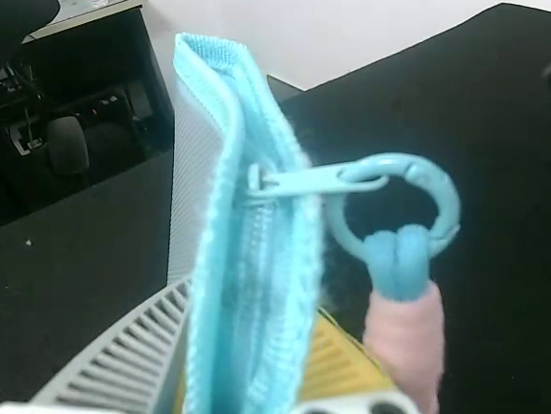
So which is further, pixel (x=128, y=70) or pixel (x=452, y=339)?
pixel (x=128, y=70)

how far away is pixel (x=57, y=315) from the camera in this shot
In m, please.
about 0.292 meters

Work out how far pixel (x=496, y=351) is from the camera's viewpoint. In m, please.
about 0.236 meters

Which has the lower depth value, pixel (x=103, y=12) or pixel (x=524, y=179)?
pixel (x=524, y=179)

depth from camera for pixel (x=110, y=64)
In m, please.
about 1.505 meters

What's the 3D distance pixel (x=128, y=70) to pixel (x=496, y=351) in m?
about 1.569 meters

